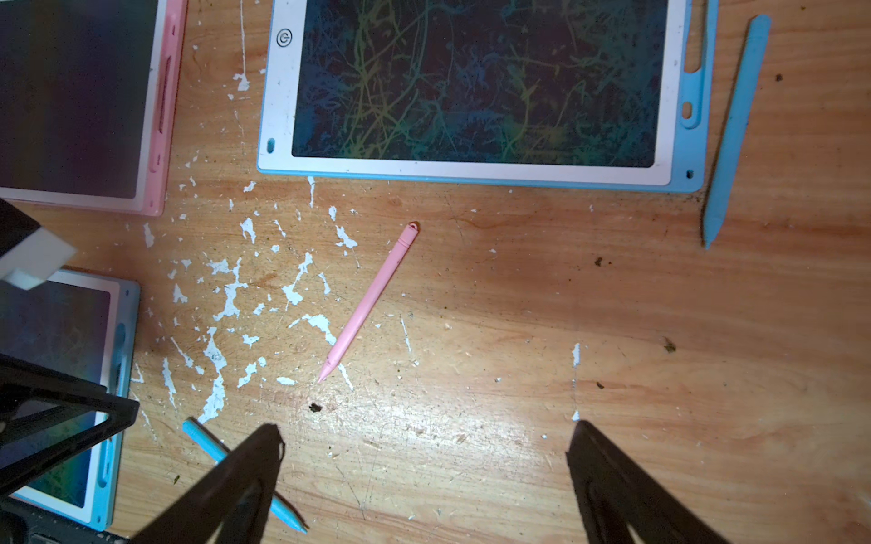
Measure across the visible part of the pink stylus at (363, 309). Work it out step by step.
Real size: about 12.1 cm
Edges: (320, 381), (416, 222)
Apparent size = sqrt((416 - 320)^2 + (381 - 222)^2) = 186 px
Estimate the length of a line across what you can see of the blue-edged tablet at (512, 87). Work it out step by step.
Real size: about 28.8 cm
Edges: (265, 76), (709, 97)
Apparent size = sqrt((709 - 265)^2 + (97 - 76)^2) = 444 px
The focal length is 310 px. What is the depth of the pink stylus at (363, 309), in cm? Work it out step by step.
Distance from the camera = focal length * real size / apparent size = 310 * 12.1 / 186 = 20.2 cm
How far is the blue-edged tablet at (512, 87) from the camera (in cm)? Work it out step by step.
Distance from the camera = focal length * real size / apparent size = 310 * 28.8 / 444 = 20.1 cm
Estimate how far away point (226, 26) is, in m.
0.24
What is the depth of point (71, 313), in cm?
26.3
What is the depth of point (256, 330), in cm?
22.5
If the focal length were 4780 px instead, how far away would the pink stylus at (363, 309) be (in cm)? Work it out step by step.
Distance from the camera = focal length * real size / apparent size = 4780 * 12.1 / 186 = 311.0 cm
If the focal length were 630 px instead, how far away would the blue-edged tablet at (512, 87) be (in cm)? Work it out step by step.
Distance from the camera = focal length * real size / apparent size = 630 * 28.8 / 444 = 40.9 cm
